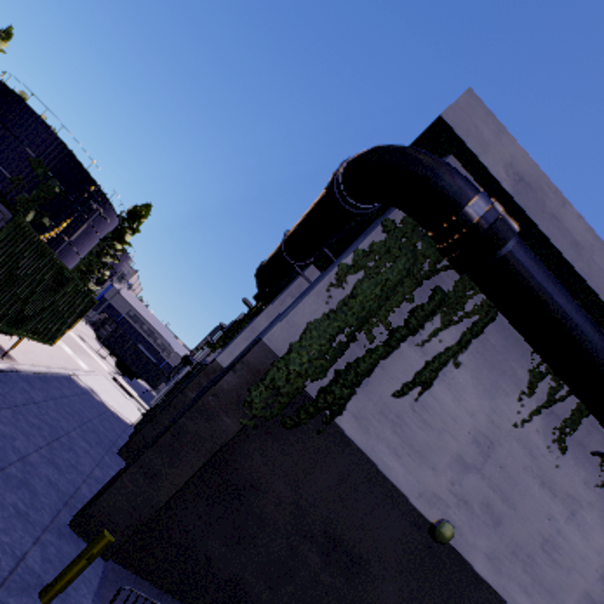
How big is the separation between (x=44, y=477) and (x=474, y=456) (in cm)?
869

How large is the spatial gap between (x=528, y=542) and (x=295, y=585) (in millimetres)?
4892

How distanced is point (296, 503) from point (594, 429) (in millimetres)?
6339

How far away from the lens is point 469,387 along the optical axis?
1175 centimetres

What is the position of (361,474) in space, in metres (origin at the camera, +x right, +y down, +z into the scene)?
(1.14, 3.45, 10.98)

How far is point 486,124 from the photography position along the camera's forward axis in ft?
37.3

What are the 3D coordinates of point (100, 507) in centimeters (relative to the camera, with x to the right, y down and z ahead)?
(-365, 371, 920)

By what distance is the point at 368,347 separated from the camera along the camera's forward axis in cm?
1136

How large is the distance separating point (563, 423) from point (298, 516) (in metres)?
5.75

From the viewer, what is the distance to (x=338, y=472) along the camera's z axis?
1087 centimetres

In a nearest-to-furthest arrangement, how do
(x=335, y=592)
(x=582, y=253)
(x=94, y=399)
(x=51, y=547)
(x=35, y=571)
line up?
1. (x=35, y=571)
2. (x=51, y=547)
3. (x=335, y=592)
4. (x=582, y=253)
5. (x=94, y=399)

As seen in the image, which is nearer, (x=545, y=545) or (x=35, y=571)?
(x=35, y=571)

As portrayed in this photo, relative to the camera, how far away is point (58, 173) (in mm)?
54647

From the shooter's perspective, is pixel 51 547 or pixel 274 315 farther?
pixel 274 315

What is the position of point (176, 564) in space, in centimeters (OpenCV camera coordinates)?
(-240, 507, 985)

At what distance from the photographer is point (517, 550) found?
11539 millimetres

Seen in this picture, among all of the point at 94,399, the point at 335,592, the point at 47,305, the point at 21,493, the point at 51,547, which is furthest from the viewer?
the point at 94,399

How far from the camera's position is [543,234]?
1140cm

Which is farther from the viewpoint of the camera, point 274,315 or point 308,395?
point 274,315

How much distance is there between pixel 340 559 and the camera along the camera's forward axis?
10.6 m

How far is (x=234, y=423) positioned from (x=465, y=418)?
476 centimetres

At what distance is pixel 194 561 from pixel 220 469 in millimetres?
1876

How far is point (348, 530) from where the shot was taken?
10761 millimetres
